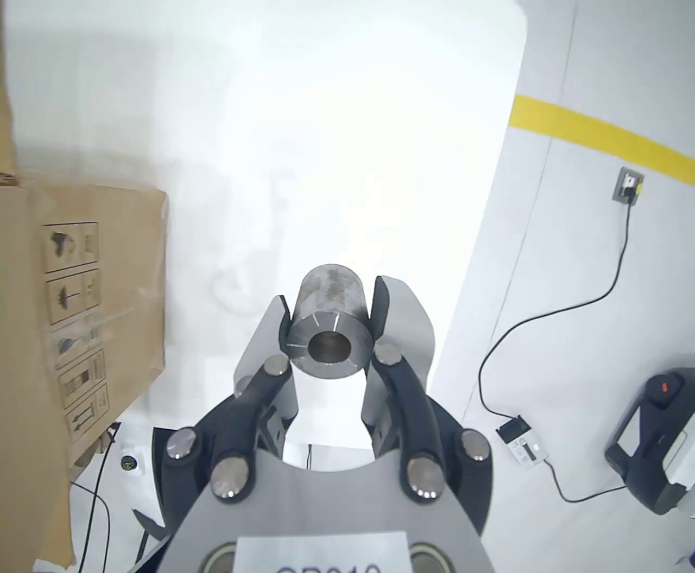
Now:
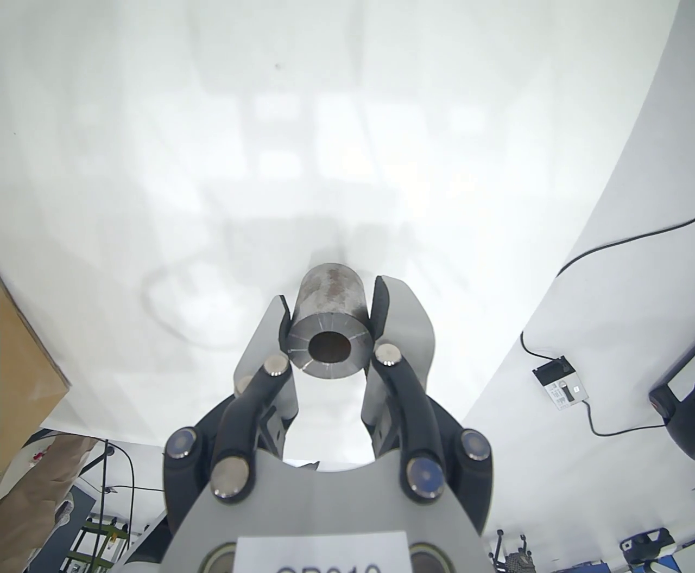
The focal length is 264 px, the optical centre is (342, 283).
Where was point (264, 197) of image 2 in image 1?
[328, 256]
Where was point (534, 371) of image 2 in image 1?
[497, 430]
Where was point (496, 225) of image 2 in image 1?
[424, 272]
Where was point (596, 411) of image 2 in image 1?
[560, 471]
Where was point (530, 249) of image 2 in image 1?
[440, 284]
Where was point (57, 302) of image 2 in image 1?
[194, 304]
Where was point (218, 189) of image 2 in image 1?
[309, 251]
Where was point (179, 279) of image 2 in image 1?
[276, 293]
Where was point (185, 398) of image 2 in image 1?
hidden
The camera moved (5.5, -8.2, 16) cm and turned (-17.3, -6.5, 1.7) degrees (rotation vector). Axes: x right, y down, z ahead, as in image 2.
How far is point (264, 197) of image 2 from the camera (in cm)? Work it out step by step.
Match in image 1: (328, 256)
Lens distortion: small
Corrected for the turn = (328, 256) rotated by (17.3, 6.5, -1.7) degrees = (356, 170)
Parallax in x = 356 - 264 = 92 px
Pixels from centre = 356 - 342 = 14 px
Depth = (focal length · move right - pixels from centre · move ahead) / parallax = (264 · 5.5 - 14 · 16) / 92 = (1452 - 224) / 92 = 1228 / 92 = 13.3 cm
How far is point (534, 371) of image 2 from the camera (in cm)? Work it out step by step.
Match in image 1: (497, 430)
Lens distortion: too large to triangulate
Depth ≈ 107.5 cm
